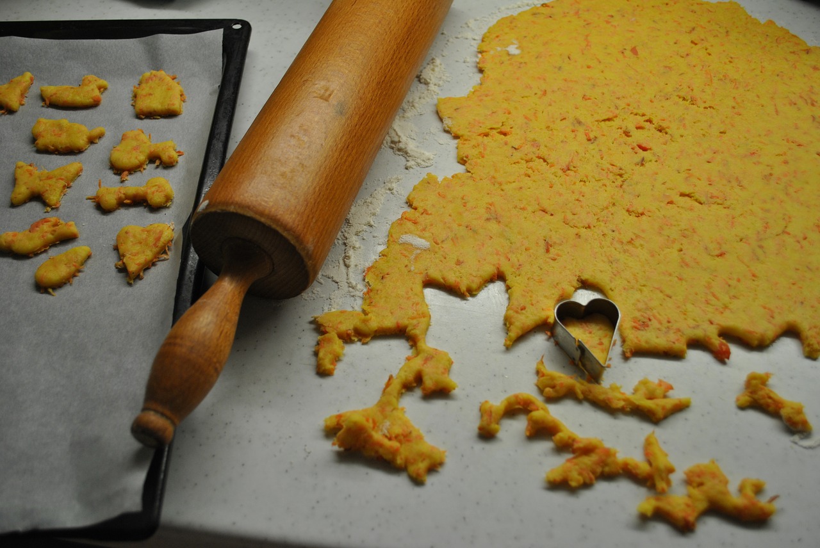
What does the wooden rolling pin handle measure across?
(A) 2.8cm
(B) 5.0cm
(A)
What does the metal cookie cutter located at (578, 344) measure across?
(A) 3.3cm
(B) 6.3cm
(A)
how long the wooden rolling pin handle is?
(A) 14.1cm
(B) 10.1cm
(B)
Guess the length of the dough scrap located at (580, 446).
(A) 9.5cm
(B) 14.3cm
(A)
